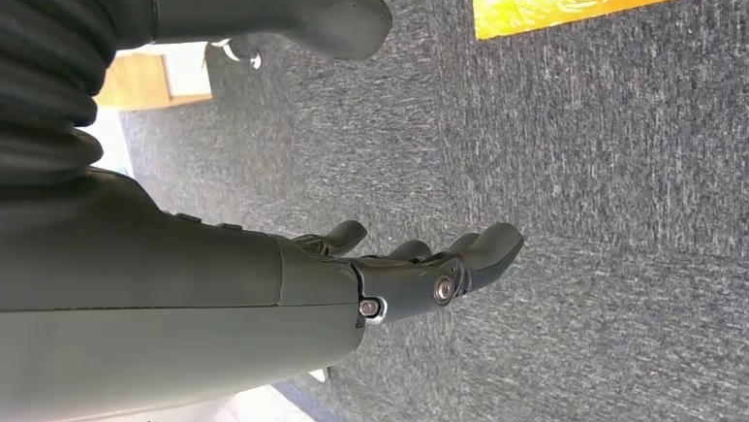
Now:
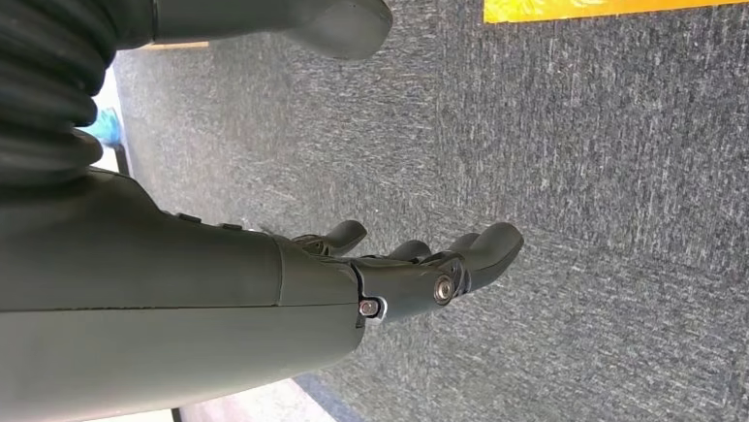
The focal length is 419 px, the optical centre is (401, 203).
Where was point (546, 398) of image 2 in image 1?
[587, 415]
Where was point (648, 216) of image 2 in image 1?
[668, 209]
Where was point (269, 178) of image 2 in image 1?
[281, 219]
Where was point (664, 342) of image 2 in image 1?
[704, 341]
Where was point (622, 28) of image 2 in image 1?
[614, 26]
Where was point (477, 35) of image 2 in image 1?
[471, 52]
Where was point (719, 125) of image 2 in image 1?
[726, 108]
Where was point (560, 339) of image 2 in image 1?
[593, 349]
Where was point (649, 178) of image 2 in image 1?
[663, 170]
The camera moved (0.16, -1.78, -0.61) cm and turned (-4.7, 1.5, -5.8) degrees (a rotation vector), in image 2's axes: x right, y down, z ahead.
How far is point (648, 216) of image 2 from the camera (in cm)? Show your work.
Same point in image 1: (668, 209)
Lens distortion: small
Corrected for the turn = (668, 209) rotated by (4.7, -1.5, 5.8) degrees = (653, 201)
Parallax in y = 201 - 216 = -15 px
Pixels from centre = 201 - 203 = -2 px
Depth = (focal length · move down - pixels from centre · move ahead) / parallax = (419 · (-1.78) - (-2) · (-0.61)) / (-15) = (-745.82 - 1.22) / (-15) = -747.04 / (-15) = 49.8 cm
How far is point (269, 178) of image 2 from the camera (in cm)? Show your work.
Same point in image 1: (281, 219)
Lens distortion: small
Corrected for the turn = (281, 219) rotated by (4.7, -1.5, 5.8) degrees = (270, 172)
Parallax in y = 172 - 178 = -6 px, too small to triangulate
Depth by eye ≈ 119.2 cm
